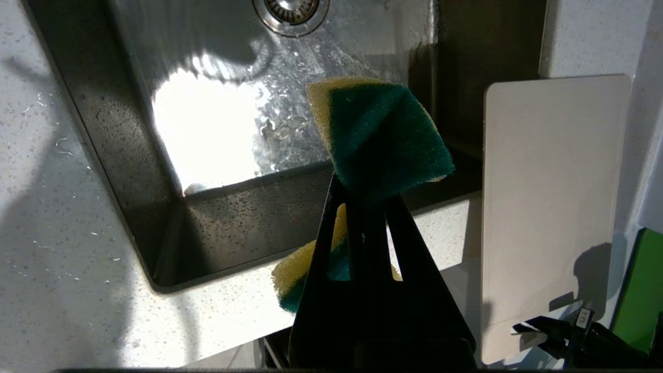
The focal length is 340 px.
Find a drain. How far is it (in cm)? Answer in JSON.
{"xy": [291, 17], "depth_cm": 49.1}
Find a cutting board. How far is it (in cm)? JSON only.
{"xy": [556, 118], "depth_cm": 41.9}
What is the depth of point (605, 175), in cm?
47.4
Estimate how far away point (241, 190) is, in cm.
54.5
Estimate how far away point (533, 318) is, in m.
0.51
